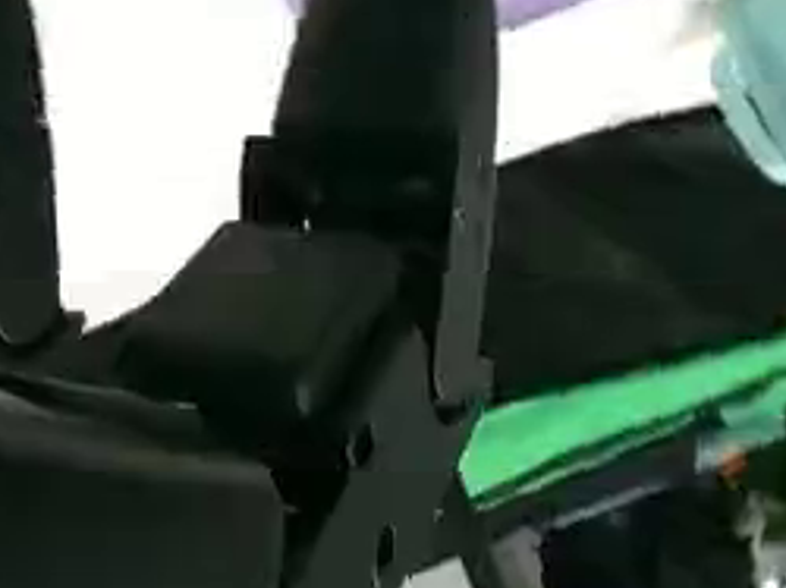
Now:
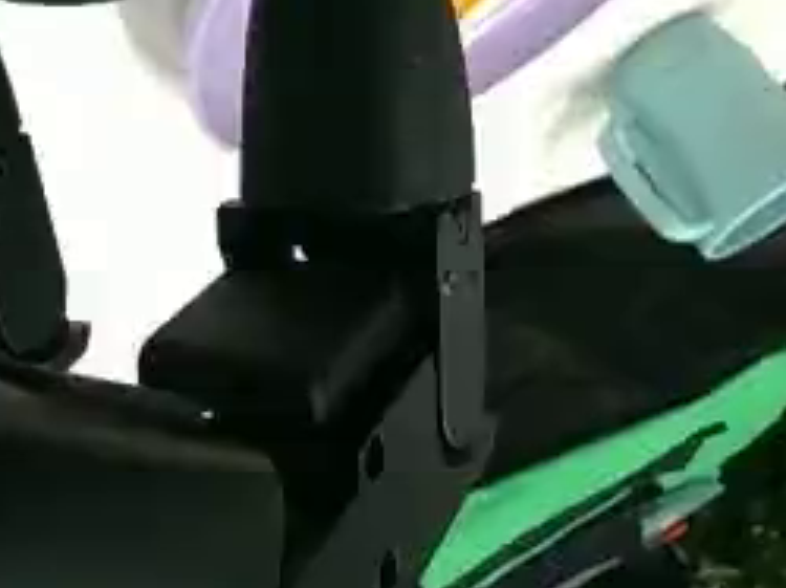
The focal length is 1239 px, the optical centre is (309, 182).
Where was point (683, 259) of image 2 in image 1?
[785, 199]
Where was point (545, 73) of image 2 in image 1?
out of view
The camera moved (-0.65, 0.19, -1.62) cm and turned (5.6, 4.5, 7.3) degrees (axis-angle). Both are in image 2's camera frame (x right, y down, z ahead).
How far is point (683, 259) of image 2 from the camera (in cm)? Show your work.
In image 1: (785, 199)
Lens distortion: small
Corrected for the turn = (785, 199) rotated by (-5.6, -4.5, -7.3) degrees = (684, 265)
Shift in y = 265 − 259 = 6 px, too small to triangulate
Depth by eye ≈ 101.9 cm
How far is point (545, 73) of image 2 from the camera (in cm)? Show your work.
In image 1: out of view, so can't triangulate
Depth by eye ≈ 53.3 cm
